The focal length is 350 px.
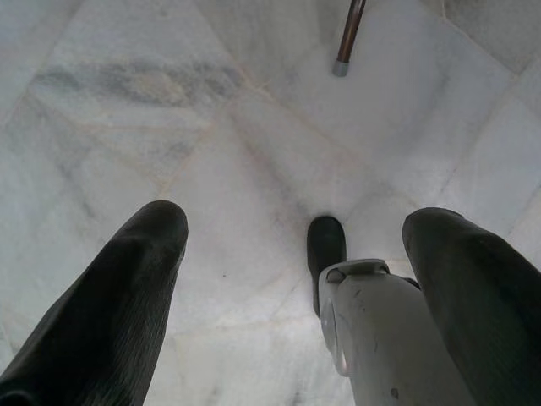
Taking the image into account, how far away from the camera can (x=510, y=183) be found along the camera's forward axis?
59.3cm

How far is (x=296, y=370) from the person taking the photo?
2.008ft

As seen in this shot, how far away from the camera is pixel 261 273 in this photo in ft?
1.984

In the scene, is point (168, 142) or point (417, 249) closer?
point (417, 249)

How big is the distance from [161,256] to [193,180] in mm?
533

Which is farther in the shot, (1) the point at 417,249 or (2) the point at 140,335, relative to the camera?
(1) the point at 417,249

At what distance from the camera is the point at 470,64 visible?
0.579 m

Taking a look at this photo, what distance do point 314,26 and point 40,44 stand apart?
0.468m

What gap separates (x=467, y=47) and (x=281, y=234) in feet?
1.467

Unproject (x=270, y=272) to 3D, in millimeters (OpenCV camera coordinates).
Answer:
(-5, 121, 605)

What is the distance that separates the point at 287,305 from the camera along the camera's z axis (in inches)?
23.86

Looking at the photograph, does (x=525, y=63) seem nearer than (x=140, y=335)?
No

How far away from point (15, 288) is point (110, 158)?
299 millimetres

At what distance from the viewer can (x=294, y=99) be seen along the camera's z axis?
1.912 ft

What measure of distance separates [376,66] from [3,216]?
27.86 inches

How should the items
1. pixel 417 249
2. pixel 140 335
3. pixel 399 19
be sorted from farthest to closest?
pixel 399 19
pixel 417 249
pixel 140 335

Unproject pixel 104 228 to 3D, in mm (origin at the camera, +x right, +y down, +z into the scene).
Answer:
(-301, 45, 610)

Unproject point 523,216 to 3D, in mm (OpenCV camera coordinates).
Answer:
(438, 23, 600)

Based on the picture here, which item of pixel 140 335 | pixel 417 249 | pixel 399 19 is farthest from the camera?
pixel 399 19

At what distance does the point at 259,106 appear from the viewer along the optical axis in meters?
0.584

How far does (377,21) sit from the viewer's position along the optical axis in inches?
22.66

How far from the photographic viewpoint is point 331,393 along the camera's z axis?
2.019 feet

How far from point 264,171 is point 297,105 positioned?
0.125 meters
